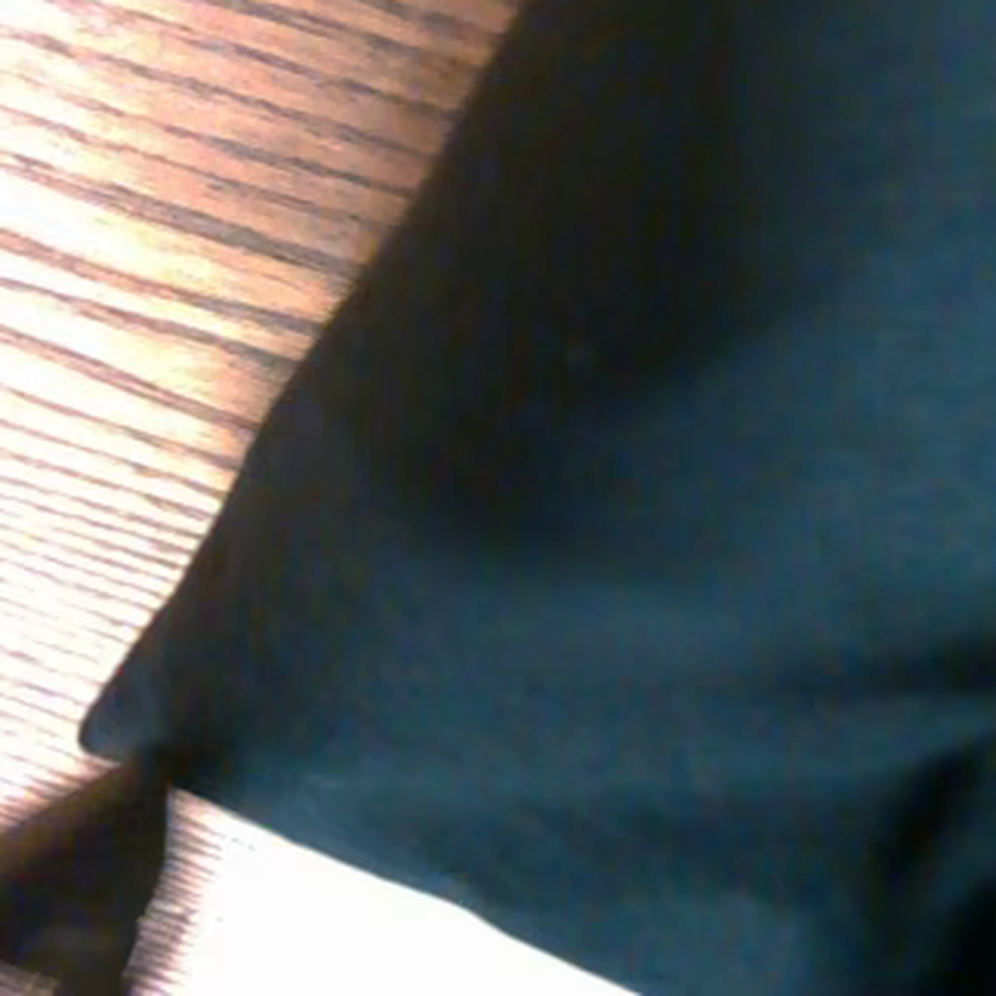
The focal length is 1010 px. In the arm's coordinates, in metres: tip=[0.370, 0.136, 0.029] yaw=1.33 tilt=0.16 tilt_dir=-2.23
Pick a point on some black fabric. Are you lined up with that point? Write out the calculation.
Black fabric: pixel (868, 420)
Where the gripper would land: (643, 656)
Error right in the image ~ 0.023 m
Error up in the image ~ 0.030 m
Image right, in the arm's axes = (cos(yaw), sin(yaw)) = (cos(1.33), sin(1.33)) = (0.238, 0.971)
Image up, in the arm's axes = (-sin(yaw), cos(yaw)) = (-0.971, 0.238)
Move = error right * image right + error up * image up = 0.023 * (0.238, 0.971) + 0.030 * (-0.971, 0.238) = (-0.024, 0.029) m
Goal = tip + move = (0.370, 0.136) + (-0.024, 0.029) = (0.346, 0.165) m
Distance to move = sqrt((-0.024)**2 + 0.029**2) = 0.038 m
Lined up (within 0.02 m)? 0.038 >= 0.02, so no
